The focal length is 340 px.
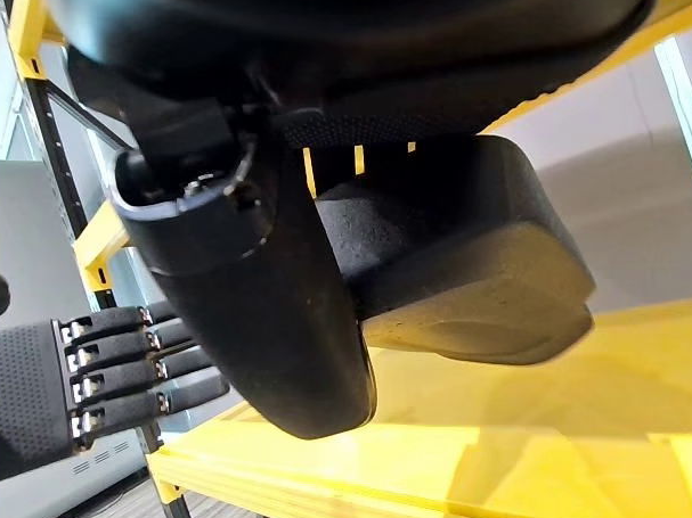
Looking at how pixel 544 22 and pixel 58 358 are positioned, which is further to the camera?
pixel 58 358

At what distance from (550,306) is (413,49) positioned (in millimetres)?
97

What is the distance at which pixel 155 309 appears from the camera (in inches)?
9.32

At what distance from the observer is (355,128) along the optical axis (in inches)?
2.51

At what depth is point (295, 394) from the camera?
0.265 ft

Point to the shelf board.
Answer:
[465,465]

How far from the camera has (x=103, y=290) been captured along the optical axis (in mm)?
664

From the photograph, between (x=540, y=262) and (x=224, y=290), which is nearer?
(x=224, y=290)

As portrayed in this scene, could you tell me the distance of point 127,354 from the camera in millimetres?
210

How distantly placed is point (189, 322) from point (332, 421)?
1.87 inches

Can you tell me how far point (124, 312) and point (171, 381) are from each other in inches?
2.33

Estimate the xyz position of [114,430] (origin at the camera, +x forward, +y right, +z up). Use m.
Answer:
(0.191, -0.131, -0.098)

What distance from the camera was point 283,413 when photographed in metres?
0.09

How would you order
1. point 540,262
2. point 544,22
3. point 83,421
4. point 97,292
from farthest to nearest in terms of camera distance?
1. point 97,292
2. point 83,421
3. point 540,262
4. point 544,22

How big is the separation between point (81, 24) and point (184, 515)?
0.78 metres

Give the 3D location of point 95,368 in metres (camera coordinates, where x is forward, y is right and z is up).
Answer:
(0.202, -0.149, -0.065)

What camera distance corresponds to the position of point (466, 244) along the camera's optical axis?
8.6 centimetres

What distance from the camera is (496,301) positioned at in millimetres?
100
